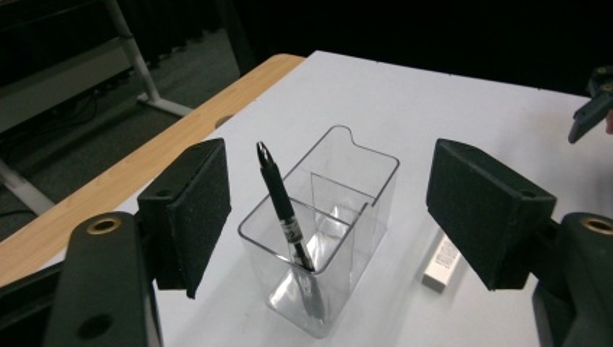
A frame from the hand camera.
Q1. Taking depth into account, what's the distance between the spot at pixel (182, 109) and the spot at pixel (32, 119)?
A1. It comes to 0.8 meters.

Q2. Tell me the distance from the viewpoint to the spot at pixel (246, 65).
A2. That's 1.5 meters.

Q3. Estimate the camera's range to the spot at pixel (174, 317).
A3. Roughly 0.3 meters from the viewpoint.

